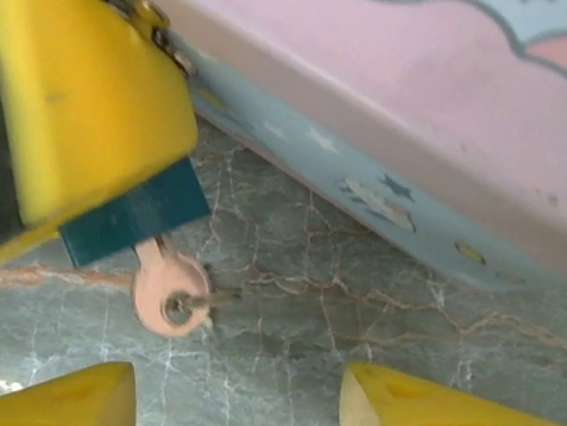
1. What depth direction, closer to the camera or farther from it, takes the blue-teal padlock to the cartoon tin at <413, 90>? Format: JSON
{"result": "closer"}
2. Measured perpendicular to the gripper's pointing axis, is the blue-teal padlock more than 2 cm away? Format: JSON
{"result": true}
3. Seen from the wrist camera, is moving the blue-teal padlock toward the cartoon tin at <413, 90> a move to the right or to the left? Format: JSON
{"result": "right"}
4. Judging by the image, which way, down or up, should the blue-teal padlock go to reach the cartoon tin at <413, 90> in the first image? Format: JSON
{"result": "up"}
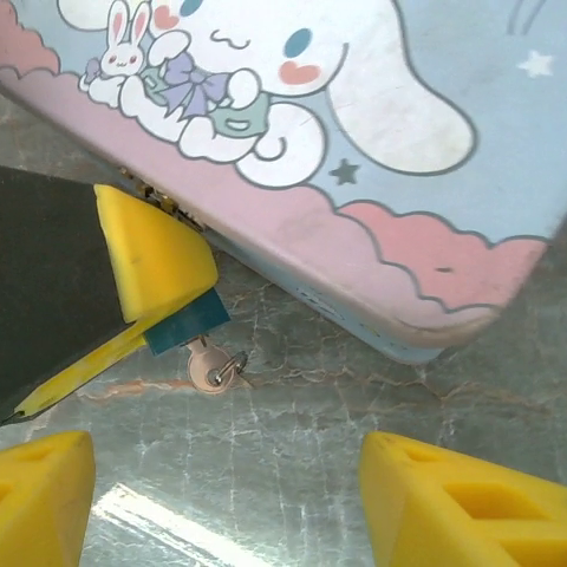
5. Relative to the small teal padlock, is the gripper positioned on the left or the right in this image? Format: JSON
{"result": "right"}
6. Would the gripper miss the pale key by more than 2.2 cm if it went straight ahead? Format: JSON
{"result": false}
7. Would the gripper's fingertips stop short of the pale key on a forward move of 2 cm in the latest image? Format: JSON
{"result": true}
